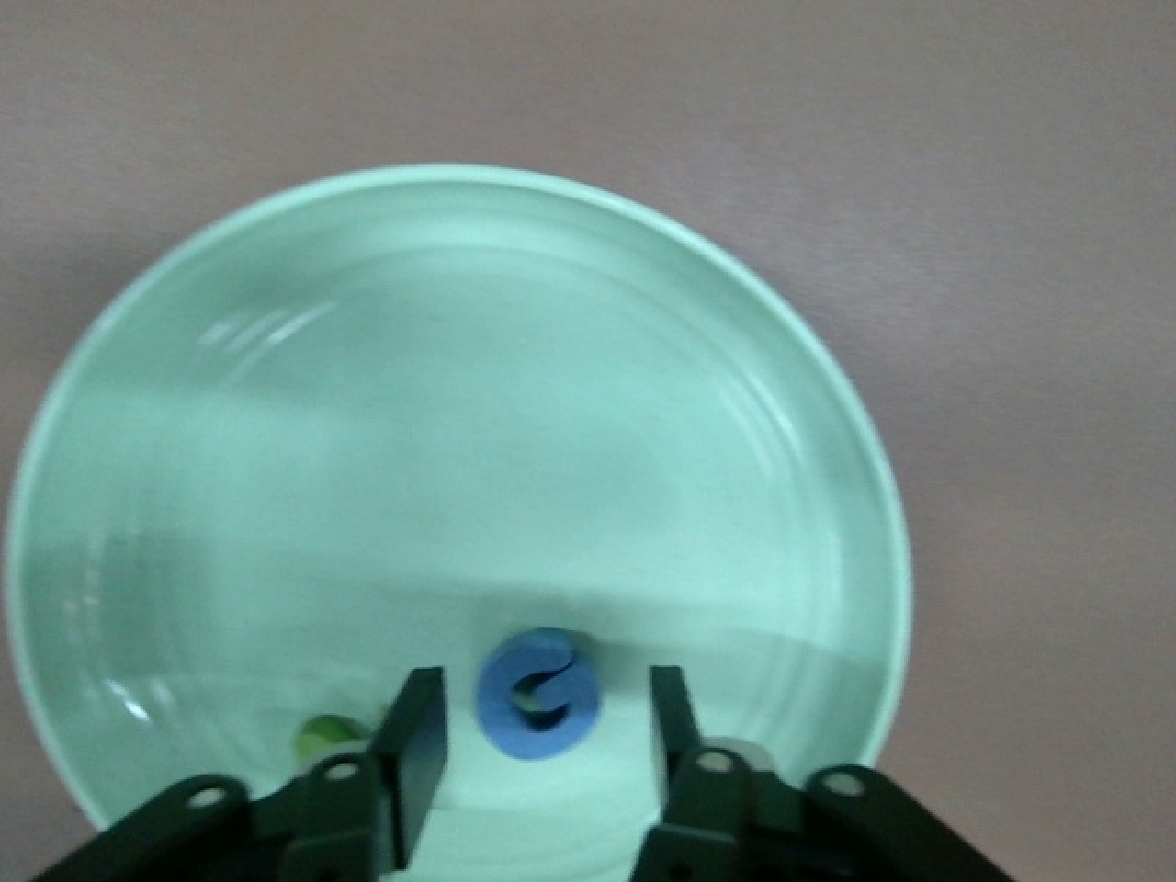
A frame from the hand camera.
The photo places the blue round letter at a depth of 0.18 metres.
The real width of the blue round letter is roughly 0.03 metres.
